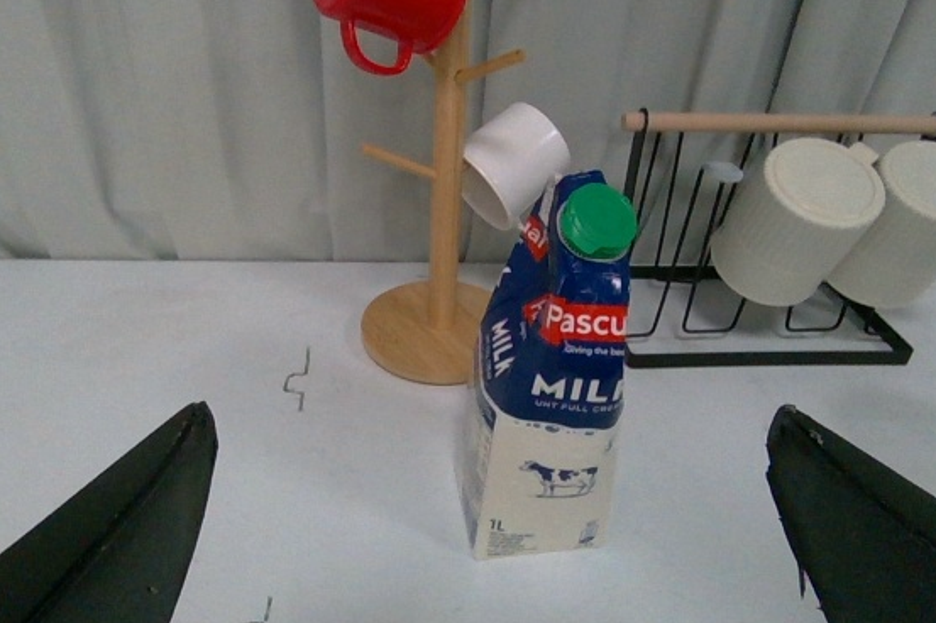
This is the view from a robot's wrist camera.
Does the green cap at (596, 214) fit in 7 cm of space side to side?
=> yep
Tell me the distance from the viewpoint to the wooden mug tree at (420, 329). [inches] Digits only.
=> 20.8
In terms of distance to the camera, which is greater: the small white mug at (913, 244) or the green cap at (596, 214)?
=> small white mug
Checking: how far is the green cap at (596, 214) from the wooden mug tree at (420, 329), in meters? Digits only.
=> 0.271
